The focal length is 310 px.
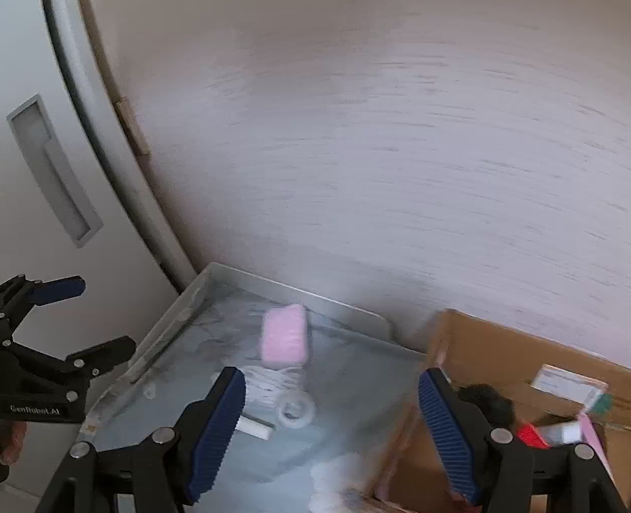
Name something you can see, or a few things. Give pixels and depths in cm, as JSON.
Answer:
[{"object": "pink roll", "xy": [285, 336], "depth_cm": 32.5}]

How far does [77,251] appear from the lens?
29.7cm

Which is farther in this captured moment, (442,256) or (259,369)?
(259,369)

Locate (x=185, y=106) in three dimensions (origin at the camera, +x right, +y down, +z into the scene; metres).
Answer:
(-0.124, -0.146, 0.255)

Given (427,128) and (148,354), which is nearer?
(427,128)

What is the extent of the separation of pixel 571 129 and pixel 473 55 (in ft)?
0.225

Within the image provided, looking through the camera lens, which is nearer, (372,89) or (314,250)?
(372,89)

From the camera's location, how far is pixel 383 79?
6.52 inches

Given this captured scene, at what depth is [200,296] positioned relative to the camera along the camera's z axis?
1.293 ft

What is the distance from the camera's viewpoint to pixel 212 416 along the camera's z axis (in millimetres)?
79

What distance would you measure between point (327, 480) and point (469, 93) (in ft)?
1.053

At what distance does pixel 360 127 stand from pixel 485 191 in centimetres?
9.3

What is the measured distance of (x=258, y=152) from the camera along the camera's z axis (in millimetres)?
255

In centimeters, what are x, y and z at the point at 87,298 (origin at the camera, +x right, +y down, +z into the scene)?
(-29.2, 4.3, 31.5)

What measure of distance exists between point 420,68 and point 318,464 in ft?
1.064

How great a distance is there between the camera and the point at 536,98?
4.83 inches

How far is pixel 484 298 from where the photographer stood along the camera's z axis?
23.4cm

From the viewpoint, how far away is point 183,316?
1.222 ft
